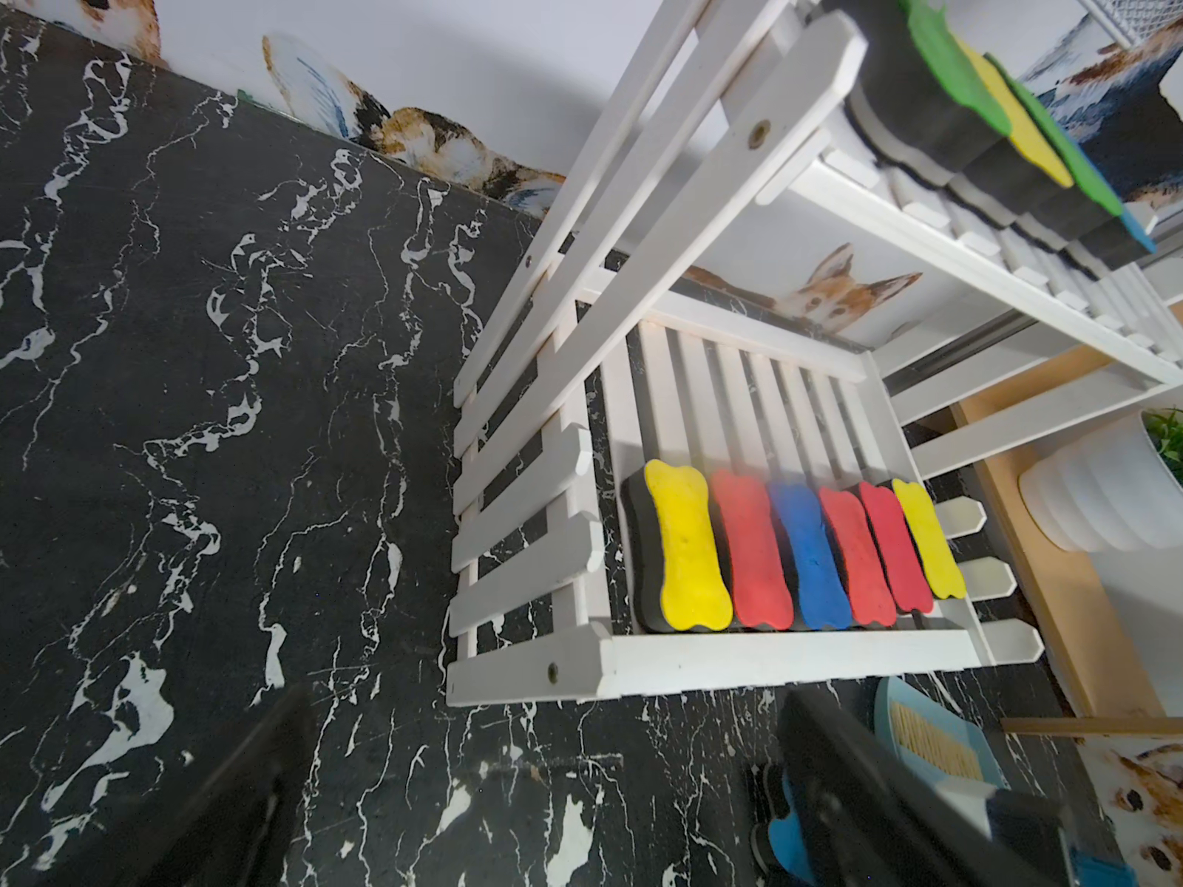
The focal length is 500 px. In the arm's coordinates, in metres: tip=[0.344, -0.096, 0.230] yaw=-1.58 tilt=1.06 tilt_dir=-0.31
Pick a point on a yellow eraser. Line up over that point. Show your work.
Yellow eraser: pixel (937, 559)
Spot straight below the gripper: (363, 728)
Offset right in the image ≈ 0.287 m
Offset up in the image ≈ 0.080 m
Image right, in the arm's axes = (cos(yaw), sin(yaw)) = (cos(-1.58), sin(-1.58)) = (-0.009, -1.000)
Image up, in the arm's axes = (-sin(yaw), cos(yaw)) = (1.000, -0.009)
Move = offset right × image right + offset up × image up = 0.287 × (-0.009, -1.000) + 0.080 × (1.000, -0.009) = (0.077, -0.288) m
New position = tip + move = (0.344, -0.096) + (0.077, -0.288) = (0.421, -0.384) m
Distance to move = √(0.077² + (-0.288)²) = 0.298 m
Lined up already (within 0.02 m)? 0.298 ≥ 0.02, so no
